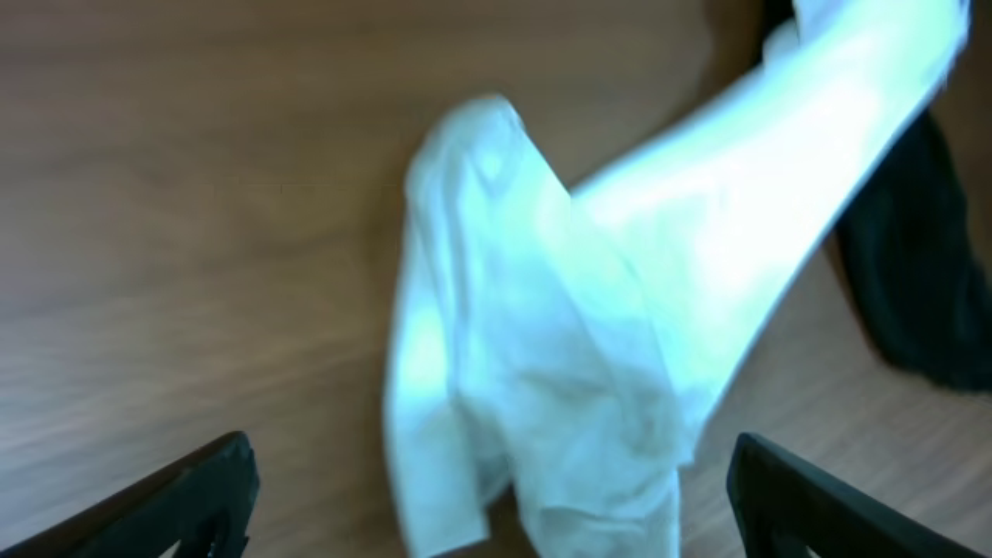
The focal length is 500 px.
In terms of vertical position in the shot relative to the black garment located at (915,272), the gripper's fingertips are further down.
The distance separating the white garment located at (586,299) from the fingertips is 6 in.
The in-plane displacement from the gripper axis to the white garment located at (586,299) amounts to 2 in right and 2 in down.
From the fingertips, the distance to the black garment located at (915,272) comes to 16 in.
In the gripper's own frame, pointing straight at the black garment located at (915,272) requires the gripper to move down.
